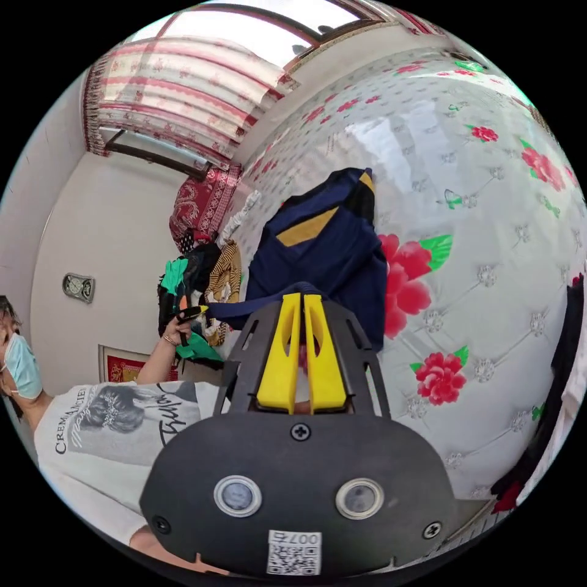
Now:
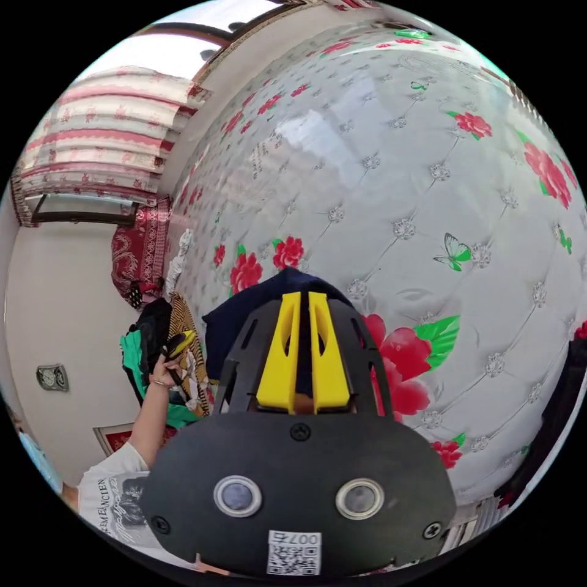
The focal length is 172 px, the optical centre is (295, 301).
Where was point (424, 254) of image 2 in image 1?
[430, 200]
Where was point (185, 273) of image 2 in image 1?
[244, 224]
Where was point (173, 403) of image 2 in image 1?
[192, 330]
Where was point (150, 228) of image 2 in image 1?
[217, 188]
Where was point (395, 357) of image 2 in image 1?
[404, 262]
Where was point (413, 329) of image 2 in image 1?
[418, 243]
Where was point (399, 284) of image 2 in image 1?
[412, 216]
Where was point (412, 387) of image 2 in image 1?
[415, 287]
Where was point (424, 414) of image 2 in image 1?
[425, 314]
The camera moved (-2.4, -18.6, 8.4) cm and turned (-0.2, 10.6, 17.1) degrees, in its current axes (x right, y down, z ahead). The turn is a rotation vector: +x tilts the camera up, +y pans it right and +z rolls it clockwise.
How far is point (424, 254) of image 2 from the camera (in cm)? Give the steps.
In image 1: (430, 200)
Lens distortion: too large to triangulate
Estimated depth ≈ 17.7 cm
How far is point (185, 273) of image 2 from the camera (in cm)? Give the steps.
In image 1: (244, 224)
Lens distortion: too large to triangulate
Estimated depth ≈ 77.8 cm
